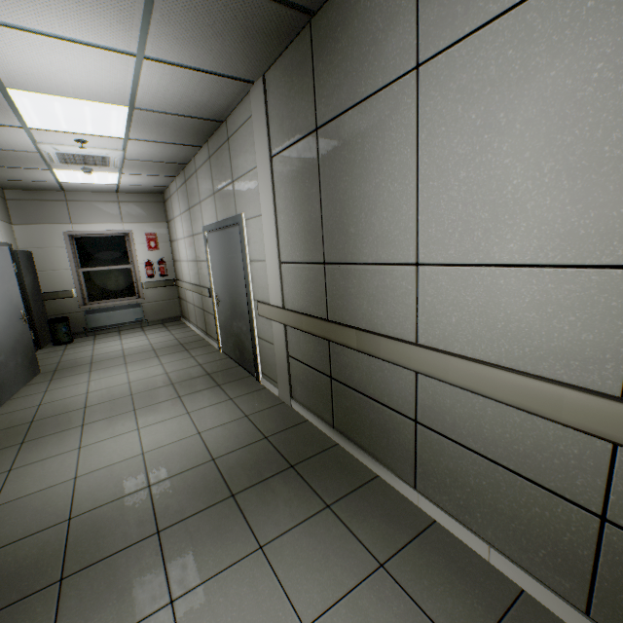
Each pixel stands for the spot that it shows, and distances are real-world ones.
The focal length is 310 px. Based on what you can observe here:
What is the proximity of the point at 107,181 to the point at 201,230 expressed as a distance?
2621mm

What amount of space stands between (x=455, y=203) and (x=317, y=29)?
5.53ft

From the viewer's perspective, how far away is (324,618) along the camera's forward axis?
4.90 feet

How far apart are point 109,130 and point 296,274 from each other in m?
3.09

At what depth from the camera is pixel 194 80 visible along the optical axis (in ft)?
9.28

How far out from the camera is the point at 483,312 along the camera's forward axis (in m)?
1.52

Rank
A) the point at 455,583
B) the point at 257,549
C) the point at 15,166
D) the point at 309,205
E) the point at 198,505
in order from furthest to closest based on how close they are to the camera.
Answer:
the point at 15,166, the point at 309,205, the point at 198,505, the point at 257,549, the point at 455,583

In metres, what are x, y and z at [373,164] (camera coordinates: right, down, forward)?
(0.39, -0.92, 1.94)

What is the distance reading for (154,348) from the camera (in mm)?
6133

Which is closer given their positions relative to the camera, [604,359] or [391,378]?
[604,359]

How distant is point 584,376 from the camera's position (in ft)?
4.01

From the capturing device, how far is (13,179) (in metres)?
5.65

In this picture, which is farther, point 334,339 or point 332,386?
point 332,386

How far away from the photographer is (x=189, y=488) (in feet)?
7.83

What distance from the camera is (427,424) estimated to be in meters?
1.93

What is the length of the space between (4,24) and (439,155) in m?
2.92

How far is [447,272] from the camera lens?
1643mm

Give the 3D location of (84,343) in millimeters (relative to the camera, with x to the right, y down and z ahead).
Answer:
(-5008, 697, 6863)

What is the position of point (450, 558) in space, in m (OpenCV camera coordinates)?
(0.77, 1.37, 1.73)

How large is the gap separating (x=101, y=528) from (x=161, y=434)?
3.52 ft

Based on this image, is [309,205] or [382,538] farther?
[309,205]

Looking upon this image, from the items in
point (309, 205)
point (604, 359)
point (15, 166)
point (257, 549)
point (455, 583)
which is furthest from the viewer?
point (15, 166)

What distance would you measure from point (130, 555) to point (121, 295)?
7.26 meters
